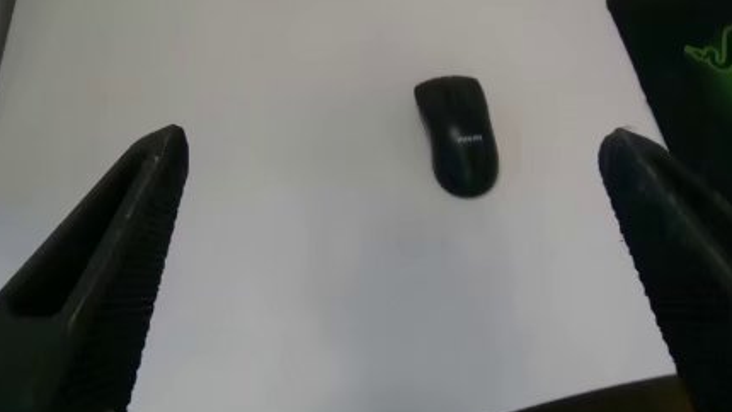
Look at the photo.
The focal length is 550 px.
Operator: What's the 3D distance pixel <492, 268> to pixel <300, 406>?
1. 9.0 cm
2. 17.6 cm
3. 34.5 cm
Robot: 2
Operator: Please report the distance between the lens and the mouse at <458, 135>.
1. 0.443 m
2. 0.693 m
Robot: 1
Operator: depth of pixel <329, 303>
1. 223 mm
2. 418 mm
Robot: 2
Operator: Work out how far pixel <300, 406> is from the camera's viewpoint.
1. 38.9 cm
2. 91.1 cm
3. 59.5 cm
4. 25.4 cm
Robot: 1
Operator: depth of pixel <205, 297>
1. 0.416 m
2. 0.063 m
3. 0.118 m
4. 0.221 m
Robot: 1
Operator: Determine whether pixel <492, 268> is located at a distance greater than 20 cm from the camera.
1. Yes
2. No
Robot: 1
